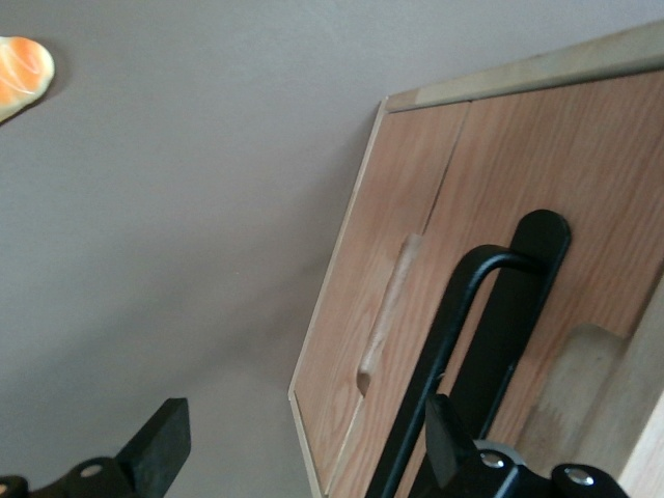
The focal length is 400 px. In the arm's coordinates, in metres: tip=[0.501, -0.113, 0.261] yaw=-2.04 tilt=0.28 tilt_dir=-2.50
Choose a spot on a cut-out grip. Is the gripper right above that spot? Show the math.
Cut-out grip: at (389, 312)
Where the gripper would land: (258, 242)
Error right in the picture ≈ 0.073 m
Error up in the picture ≈ -0.017 m
Picture right, in the arm's axes = (cos(yaw), sin(yaw)) = (cos(-2.04), sin(-2.04)) = (-0.452, -0.892)
Picture up, in the arm's axes = (-sin(yaw), cos(yaw)) = (0.892, -0.452)
Move = error right × picture right + error up × picture up = 0.073 × (-0.452, -0.892) + (-0.017) × (0.892, -0.452) = (-0.048, -0.057) m
New position = tip + move = (0.501, -0.113) + (-0.048, -0.057) = (0.453, -0.170) m
Length of the move = √((-0.048)² + (-0.057)²) = 0.075 m
Lined up (within 0.02 m)? 0.075 ≥ 0.02, so no
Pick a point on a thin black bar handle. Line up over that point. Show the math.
Thin black bar handle: at (457, 312)
Where the gripper would land: (258, 242)
Error right in the picture ≈ 0.057 m
Error up in the picture ≈ 0.031 m (measured parallel to the ground, though from here the point appears below the landing spot)
Picture right, in the arm's axes = (cos(yaw), sin(yaw)) = (cos(-2.04), sin(-2.04)) = (-0.452, -0.892)
Picture up, in the arm's axes = (-sin(yaw), cos(yaw)) = (0.892, -0.452)
Move = error right × picture right + error up × picture up = 0.057 × (-0.452, -0.892) + 0.031 × (0.892, -0.452) = (0.002, -0.065) m
New position = tip + move = (0.501, -0.113) + (0.002, -0.065) = (0.503, -0.178) m
Length of the move = √(0.002² + (-0.065)²) = 0.065 m
Lined up before the move (within 0.02 m)? 0.065 ≥ 0.02, so no
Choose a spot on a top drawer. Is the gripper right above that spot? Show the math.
Top drawer: at (581, 165)
Where the gripper would land: (258, 242)
Error right in the picture ≈ 0.112 m
Error up in the picture ≈ 0.085 m
Picture right, in the arm's axes = (cos(yaw), sin(yaw)) = (cos(-2.04), sin(-2.04)) = (-0.452, -0.892)
Picture up, in the arm's axes = (-sin(yaw), cos(yaw)) = (0.892, -0.452)
Move = error right × picture right + error up × picture up = 0.112 × (-0.452, -0.892) + 0.085 × (0.892, -0.452) = (0.025, -0.138) m
New position = tip + move = (0.501, -0.113) + (0.025, -0.138) = (0.526, -0.251) m
Length of the move = √(0.025² + (-0.138)²) = 0.140 m
Lined up (within 0.02 m)? 0.140 ≥ 0.02, so no
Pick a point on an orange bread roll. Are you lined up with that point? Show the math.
Orange bread roll: at (21, 72)
Where the gripper would land: (258, 242)
Error right in the picture ≈ -0.162 m
Error up in the picture ≈ 0.143 m
Picture right, in the arm's axes = (cos(yaw), sin(yaw)) = (cos(-2.04), sin(-2.04)) = (-0.452, -0.892)
Picture up, in the arm's axes = (-sin(yaw), cos(yaw)) = (0.892, -0.452)
Move = error right × picture right + error up × picture up = -0.162 × (-0.452, -0.892) + 0.143 × (0.892, -0.452) = (0.201, 0.080) m
New position = tip + move = (0.501, -0.113) + (0.201, 0.080) = (0.702, -0.033) m
Length of the move = √(0.201² + 0.080²) = 0.216 m
Lined up (within 0.02 m)? 0.216 ≥ 0.02, so no
